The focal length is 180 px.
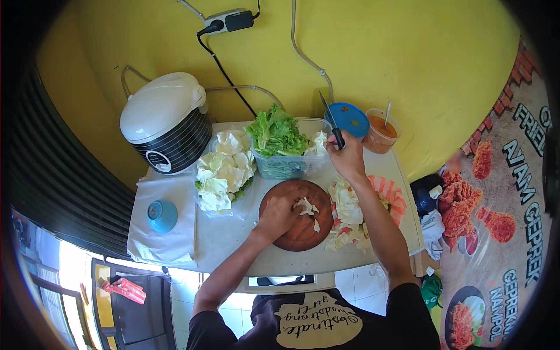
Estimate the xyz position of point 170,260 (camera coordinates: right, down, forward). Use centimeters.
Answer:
(-30.1, 23.4, 36.4)

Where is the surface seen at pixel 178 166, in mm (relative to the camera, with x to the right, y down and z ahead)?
(-299, -16, 449)

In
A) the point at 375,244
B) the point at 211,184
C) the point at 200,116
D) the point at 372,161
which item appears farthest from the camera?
the point at 372,161

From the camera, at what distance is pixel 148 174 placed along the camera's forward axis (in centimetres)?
49.6

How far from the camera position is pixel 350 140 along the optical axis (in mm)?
359

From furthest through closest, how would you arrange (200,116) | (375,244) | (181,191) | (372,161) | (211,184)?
(372,161) > (181,191) > (200,116) > (211,184) > (375,244)

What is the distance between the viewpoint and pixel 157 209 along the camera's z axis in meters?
0.39

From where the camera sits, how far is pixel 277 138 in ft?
1.28

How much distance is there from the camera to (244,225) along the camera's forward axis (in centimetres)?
44.0

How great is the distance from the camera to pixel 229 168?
409mm

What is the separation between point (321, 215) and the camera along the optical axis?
16.94 inches

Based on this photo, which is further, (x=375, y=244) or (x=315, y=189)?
(x=315, y=189)

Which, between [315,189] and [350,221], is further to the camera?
[315,189]

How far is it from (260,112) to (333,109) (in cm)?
25.7

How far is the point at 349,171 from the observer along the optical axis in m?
0.35

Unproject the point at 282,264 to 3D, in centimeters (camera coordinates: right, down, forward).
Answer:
(-0.2, 22.5, 39.9)

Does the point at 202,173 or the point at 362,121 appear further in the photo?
the point at 362,121

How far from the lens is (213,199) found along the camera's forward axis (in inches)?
15.88

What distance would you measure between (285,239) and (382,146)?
433 millimetres

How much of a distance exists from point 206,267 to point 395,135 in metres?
0.74

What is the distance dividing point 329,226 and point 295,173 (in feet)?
0.56

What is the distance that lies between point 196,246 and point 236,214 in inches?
5.65

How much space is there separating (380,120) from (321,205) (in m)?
0.42
